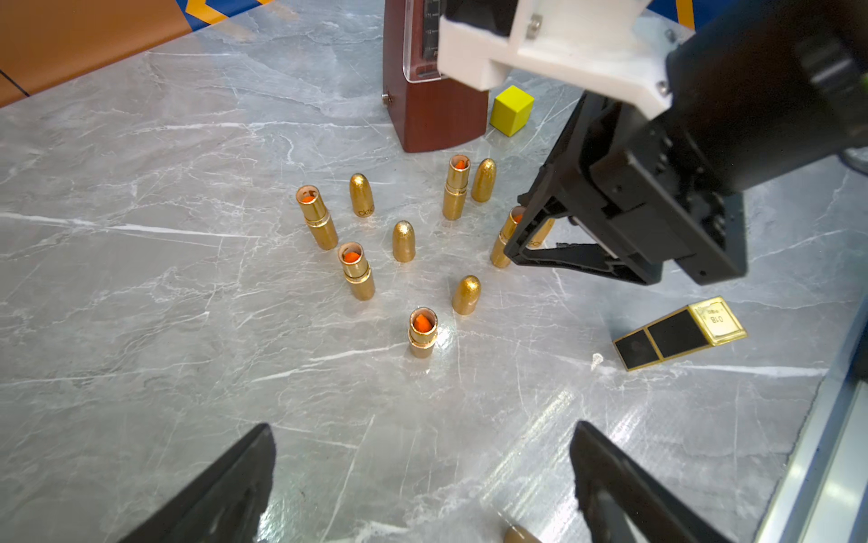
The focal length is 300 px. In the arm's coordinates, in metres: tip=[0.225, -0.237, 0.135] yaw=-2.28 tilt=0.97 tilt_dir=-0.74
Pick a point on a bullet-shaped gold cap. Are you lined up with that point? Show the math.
Bullet-shaped gold cap: pixel (404, 240)
Going straight down, the gripper lands at: (417, 441)
Error right in the picture: about -0.012 m
Error up in the picture: about 0.128 m
Picture right, in the arm's axes = (cos(yaw), sin(yaw)) = (cos(-2.28), sin(-2.28)) = (-0.651, -0.759)
Picture up, in the arm's axes = (-sin(yaw), cos(yaw)) = (0.759, -0.651)
Move = error right * picture right + error up * picture up = -0.012 * (-0.651, -0.759) + 0.128 * (0.759, -0.651) = (0.105, -0.074) m
Goal = tip + move = (0.225, -0.237) + (0.105, -0.074) = (0.330, -0.311) m
Distance to move = sqrt(0.105^2 + (-0.074)^2) = 0.128 m
Lined up (within 0.02 m)? 0.128 >= 0.02, so no
